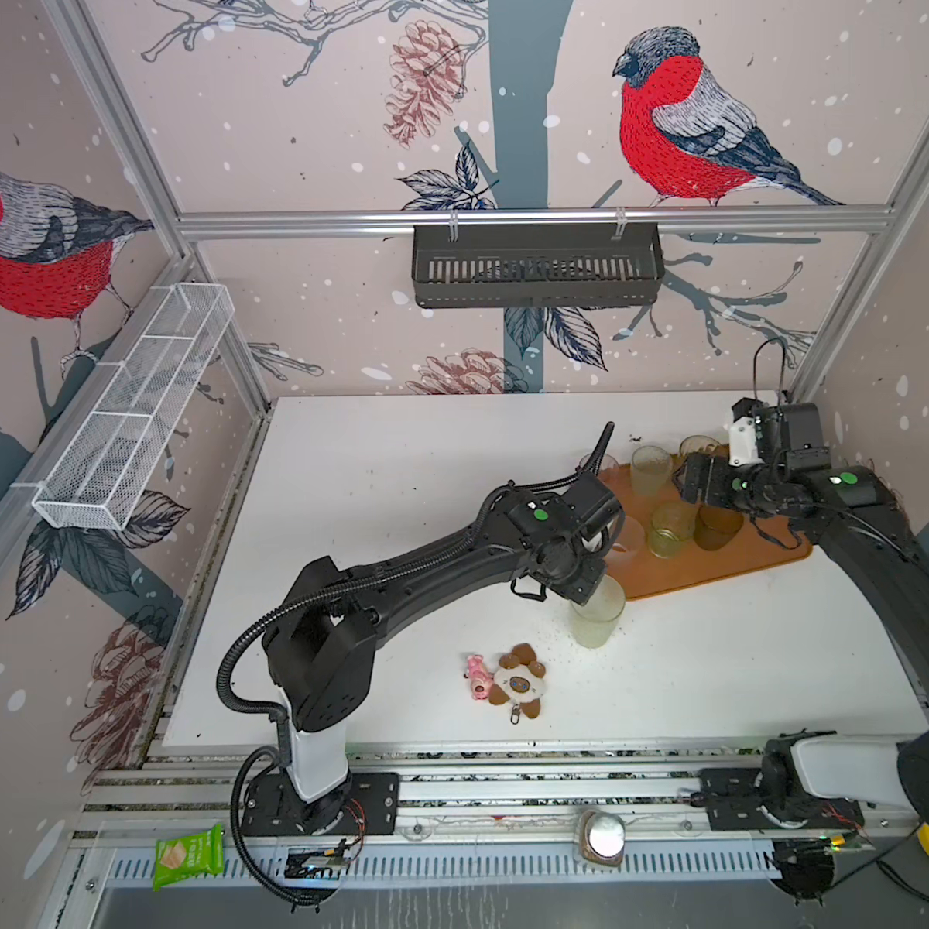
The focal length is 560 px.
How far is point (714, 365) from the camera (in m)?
1.22
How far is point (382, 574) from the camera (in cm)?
47.8
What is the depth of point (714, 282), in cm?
106.5
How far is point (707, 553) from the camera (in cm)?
97.7
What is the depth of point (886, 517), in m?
0.52
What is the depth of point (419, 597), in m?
0.49
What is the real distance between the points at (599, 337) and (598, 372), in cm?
9.1
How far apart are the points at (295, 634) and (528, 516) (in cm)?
24.8
